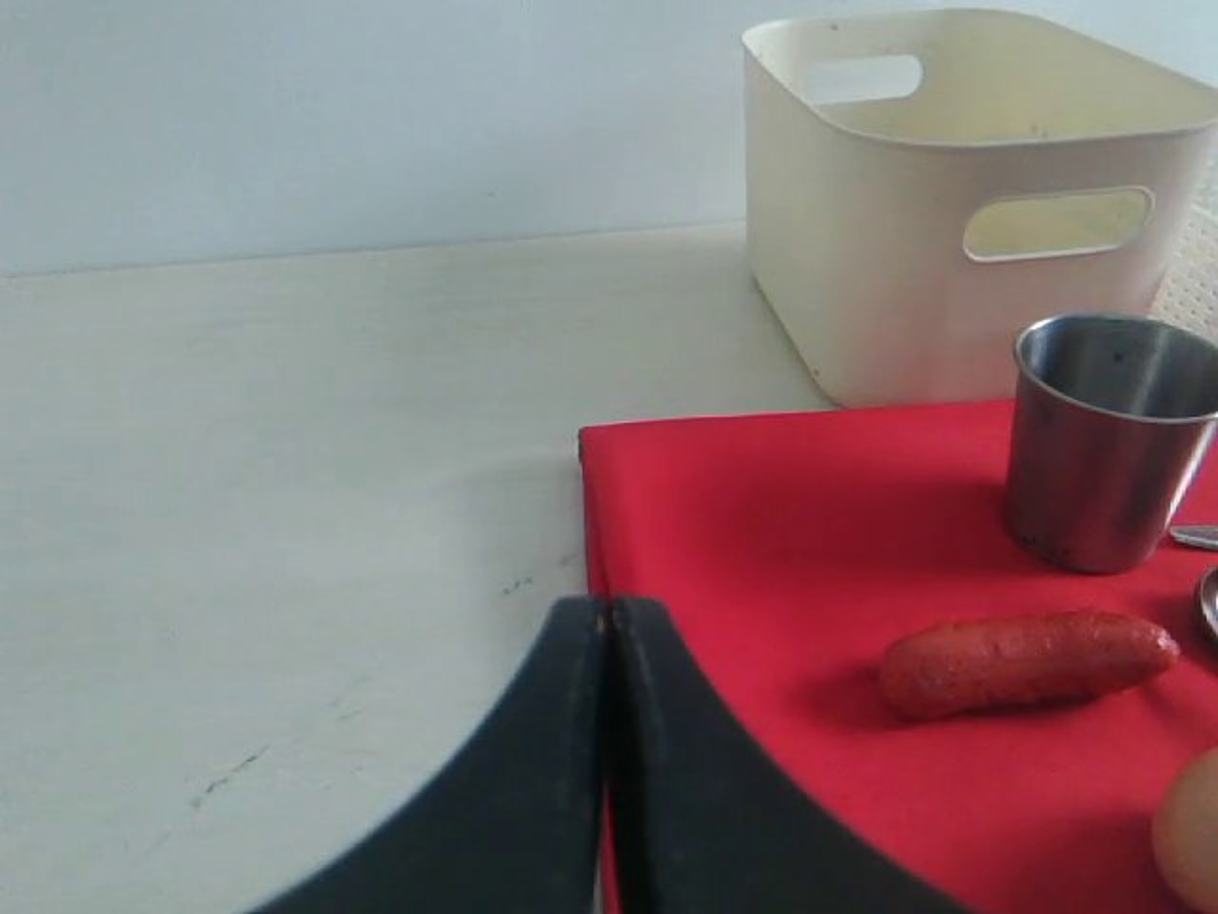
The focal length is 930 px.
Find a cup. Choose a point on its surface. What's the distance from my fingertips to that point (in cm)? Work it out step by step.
Where the fingertips would meet: at (618, 664), depth ≈ 12.0 cm
Cup: at (1104, 440), depth ≈ 34.3 cm
Forward = object depth - fingertip depth = 34.3 - 12.0 = 22.3 cm
Right of the fingertips ≈ 17.9 cm
Down from the fingertips ≈ -2.2 cm
Total distance = sqrt(forward^2 + right^2 + down^2) = sqrt(22.3^2 + 17.9^2 + (-2.2)^2) = 28.7 cm
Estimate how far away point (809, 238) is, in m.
0.489
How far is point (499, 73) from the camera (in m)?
0.631
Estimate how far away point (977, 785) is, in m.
0.298
